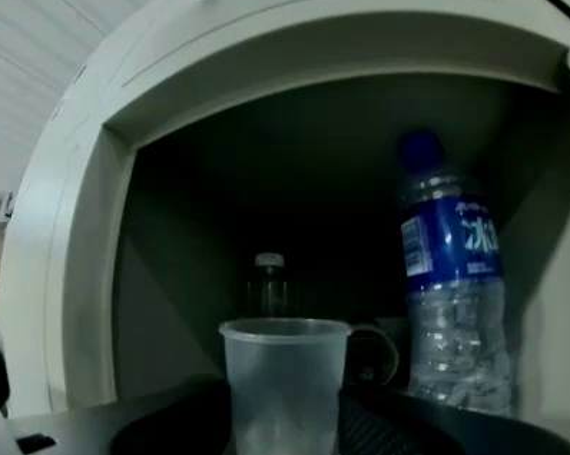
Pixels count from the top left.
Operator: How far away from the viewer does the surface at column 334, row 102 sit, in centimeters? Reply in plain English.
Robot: The surface at column 334, row 102 sits 13.8 centimeters from the camera.
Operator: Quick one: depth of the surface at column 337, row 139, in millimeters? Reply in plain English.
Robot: The surface at column 337, row 139 lies at roughly 167 millimeters from the camera.
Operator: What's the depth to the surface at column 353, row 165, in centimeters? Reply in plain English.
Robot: In camera coordinates, the surface at column 353, row 165 has a depth of 19.2 centimeters.
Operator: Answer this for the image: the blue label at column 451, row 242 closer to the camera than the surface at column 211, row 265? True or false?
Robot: true
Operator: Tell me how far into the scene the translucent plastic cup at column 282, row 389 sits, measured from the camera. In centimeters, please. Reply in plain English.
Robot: From the viewpoint of this photo, the translucent plastic cup at column 282, row 389 is 6.5 centimeters away.
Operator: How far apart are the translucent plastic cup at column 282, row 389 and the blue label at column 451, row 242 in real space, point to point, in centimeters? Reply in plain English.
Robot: The translucent plastic cup at column 282, row 389 and the blue label at column 451, row 242 sit about 11.2 centimeters from each other.
